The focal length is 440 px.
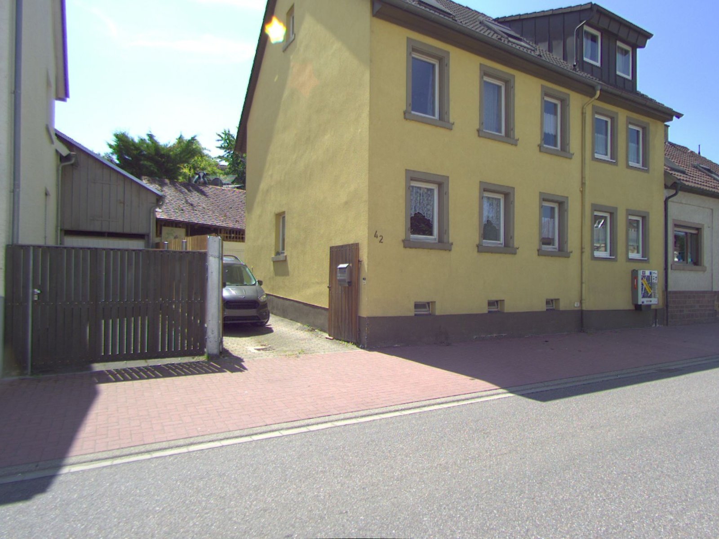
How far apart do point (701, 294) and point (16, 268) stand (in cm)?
1996

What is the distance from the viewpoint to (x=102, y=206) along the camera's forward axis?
14038 millimetres

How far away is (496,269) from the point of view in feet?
35.7

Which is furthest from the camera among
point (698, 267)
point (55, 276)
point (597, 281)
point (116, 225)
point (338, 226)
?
point (698, 267)

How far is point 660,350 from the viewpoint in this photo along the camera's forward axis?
9579 millimetres

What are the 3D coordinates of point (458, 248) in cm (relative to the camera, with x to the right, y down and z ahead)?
(229, -48, 1027)

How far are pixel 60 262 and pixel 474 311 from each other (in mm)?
8179

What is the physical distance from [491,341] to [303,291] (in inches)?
189

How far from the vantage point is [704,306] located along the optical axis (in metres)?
16.2

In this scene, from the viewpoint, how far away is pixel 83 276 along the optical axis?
21.7 feet

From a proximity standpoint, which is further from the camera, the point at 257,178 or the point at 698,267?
the point at 698,267

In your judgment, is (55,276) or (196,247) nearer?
(55,276)

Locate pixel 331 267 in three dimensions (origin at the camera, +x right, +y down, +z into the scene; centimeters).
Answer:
(-62, -4, 988)

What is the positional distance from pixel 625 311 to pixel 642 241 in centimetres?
232

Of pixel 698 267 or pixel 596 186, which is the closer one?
pixel 596 186

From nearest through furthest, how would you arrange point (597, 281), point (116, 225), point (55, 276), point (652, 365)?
point (55, 276), point (652, 365), point (597, 281), point (116, 225)

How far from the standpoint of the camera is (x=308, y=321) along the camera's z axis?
11160 millimetres

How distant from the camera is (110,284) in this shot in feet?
22.3

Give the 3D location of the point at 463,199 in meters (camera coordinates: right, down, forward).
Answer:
(2.42, -1.57, 10.34)

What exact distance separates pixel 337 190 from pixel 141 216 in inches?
318

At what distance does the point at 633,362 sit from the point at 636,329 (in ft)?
16.0

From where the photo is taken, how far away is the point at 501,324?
10.9 meters

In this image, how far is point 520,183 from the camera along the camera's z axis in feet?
37.3
